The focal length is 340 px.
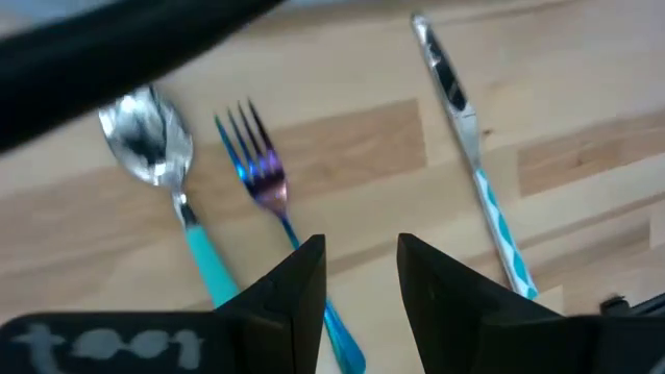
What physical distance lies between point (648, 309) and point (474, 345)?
411 millimetres

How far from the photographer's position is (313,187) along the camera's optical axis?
0.210m

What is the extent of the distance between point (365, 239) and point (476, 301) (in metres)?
0.165

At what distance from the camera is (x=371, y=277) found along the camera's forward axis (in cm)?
23.6

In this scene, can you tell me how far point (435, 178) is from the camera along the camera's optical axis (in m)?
0.233

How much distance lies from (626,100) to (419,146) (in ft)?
0.624

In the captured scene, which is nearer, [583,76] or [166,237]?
[166,237]

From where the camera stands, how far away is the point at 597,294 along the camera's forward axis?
0.309 meters

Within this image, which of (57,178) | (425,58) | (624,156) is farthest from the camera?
(624,156)

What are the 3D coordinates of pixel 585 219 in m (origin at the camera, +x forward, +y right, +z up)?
(0.283, 0.216, -0.028)

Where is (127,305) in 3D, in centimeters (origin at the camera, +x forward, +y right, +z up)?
(19.4, -11.9, -6.9)

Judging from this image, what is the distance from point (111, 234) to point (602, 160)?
14.20 inches

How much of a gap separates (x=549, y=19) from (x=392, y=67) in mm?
125

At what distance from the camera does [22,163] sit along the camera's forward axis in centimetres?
16.7

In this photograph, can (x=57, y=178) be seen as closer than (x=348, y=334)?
Yes

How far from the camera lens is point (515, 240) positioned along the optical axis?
0.266 meters

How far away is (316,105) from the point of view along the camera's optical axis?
0.201 metres

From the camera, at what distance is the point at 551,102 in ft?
0.814

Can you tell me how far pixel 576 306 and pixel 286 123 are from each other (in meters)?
0.311

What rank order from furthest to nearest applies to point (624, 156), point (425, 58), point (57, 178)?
point (624, 156)
point (425, 58)
point (57, 178)

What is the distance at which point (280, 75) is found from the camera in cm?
19.2

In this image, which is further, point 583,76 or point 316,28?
point 583,76

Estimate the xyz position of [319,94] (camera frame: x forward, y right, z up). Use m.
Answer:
(0.200, -0.008, 0.055)
